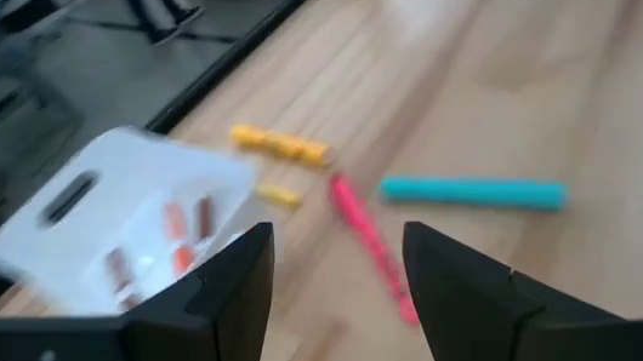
Report the depth value at the spot at pixel (408,137). (in inches)
13.6 inches
What's the z-distance of the spot at pixel (144,96) from the camera? (in inches)
93.9 inches
Looking at this photo, what's the depth of the spot at pixel (126,29)? (in inches)
127.3 inches
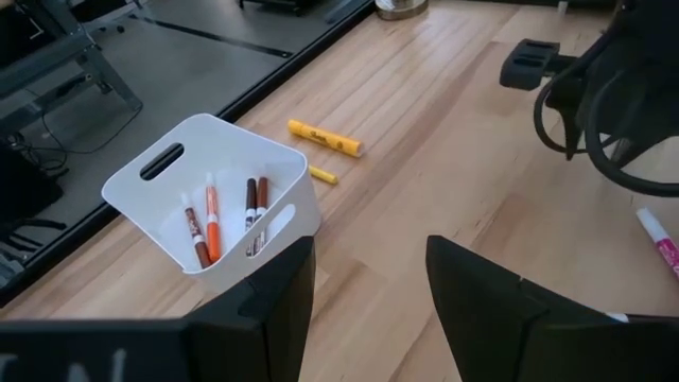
Report the depth value at the spot at pixel (562,347). (in inches)
2.0 inches
What's the z-distance of the spot at pixel (486,315) from the camera? (in inches)
2.8 inches
Looking at this photo, what's the depth of the spot at pixel (473,107)? (in inches)
16.6 inches
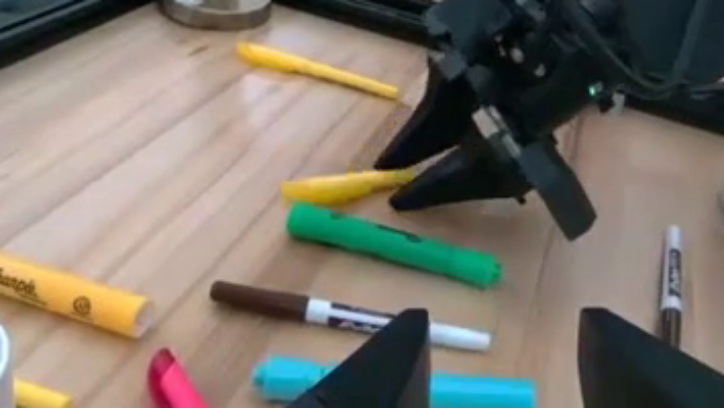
Report the depth value at the spot at pixel (80,29). (in inches)
21.7 inches
What's the z-distance of the spot at pixel (323,162) from the camera? (in inches)
17.6 inches
Looking at this photo, what's the depth of the spot at pixel (237,278)? (in inches)
13.8 inches
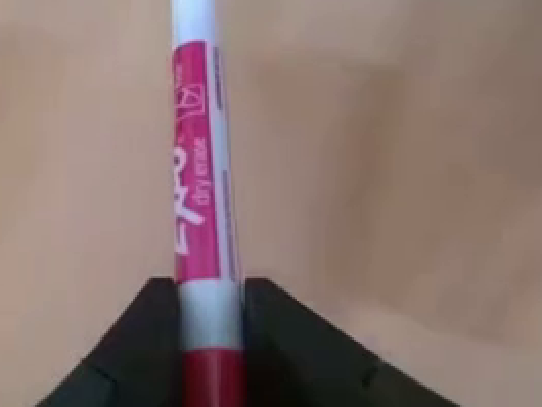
Report the depth value at the spot at pixel (211,299). (in inches)
3.9 inches
What's the z-distance of the spot at pixel (138,330) from the camera? (in inches)
3.3 inches
Looking at this photo, what's the depth of the spot at pixel (19,178)? (in inches)
7.1 inches
